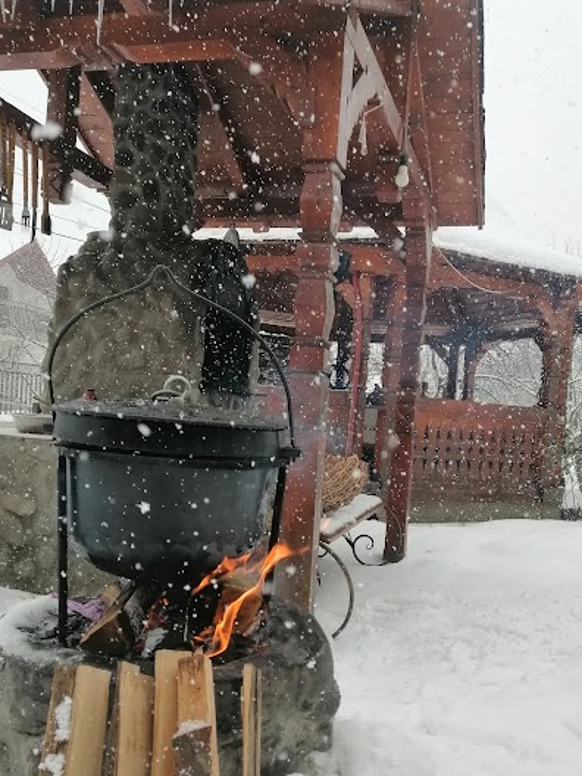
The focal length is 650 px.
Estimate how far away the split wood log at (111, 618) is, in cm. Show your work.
Edge pixels: (117, 581), (117, 658)
Real span ~ 24.4 cm
Span in the image = 658 - 581 = 77 px
Depth = focal length * real span / span in the image = 650 * 24.4 / 77 = 206.0 cm
